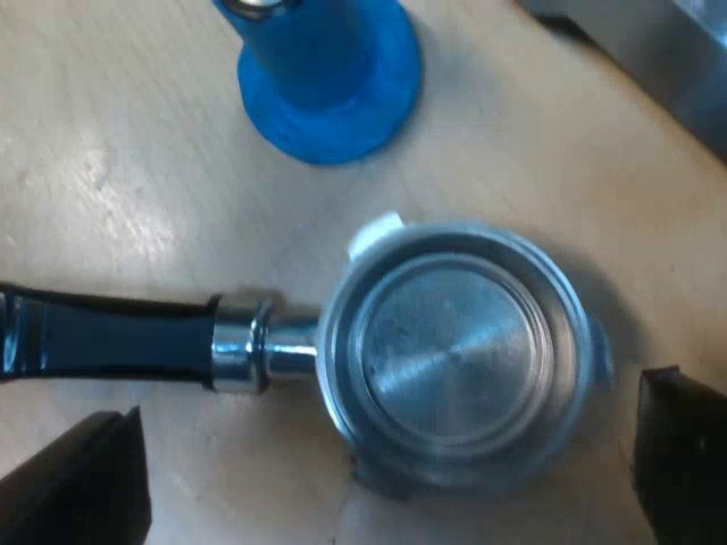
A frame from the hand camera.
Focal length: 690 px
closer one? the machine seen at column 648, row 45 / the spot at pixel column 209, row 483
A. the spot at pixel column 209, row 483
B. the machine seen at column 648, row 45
B. the machine seen at column 648, row 45
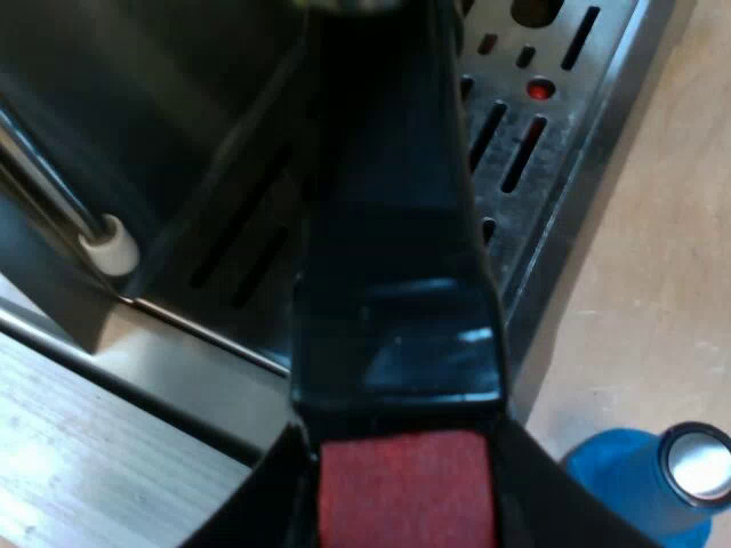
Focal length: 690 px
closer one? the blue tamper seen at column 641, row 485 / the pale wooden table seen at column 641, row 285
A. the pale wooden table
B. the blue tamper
B. the blue tamper
